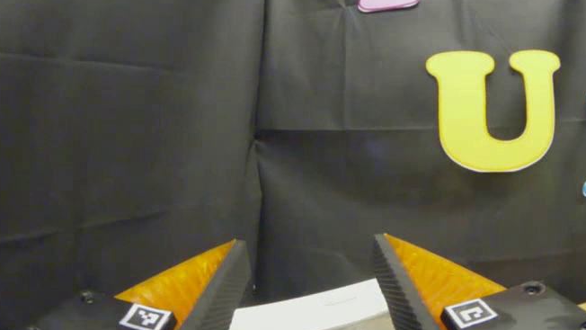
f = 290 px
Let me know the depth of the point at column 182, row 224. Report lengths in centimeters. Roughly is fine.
71 cm
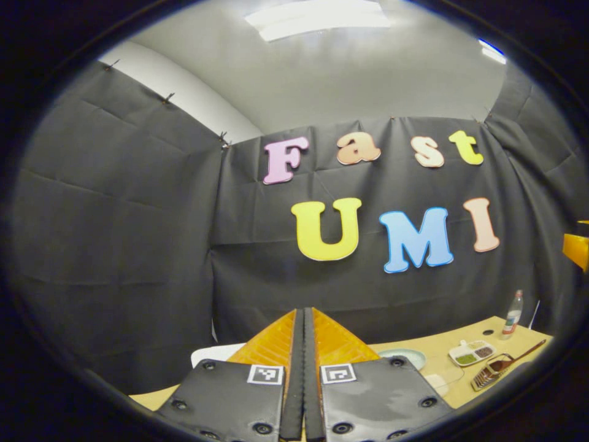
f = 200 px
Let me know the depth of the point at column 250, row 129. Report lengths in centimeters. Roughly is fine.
270 cm
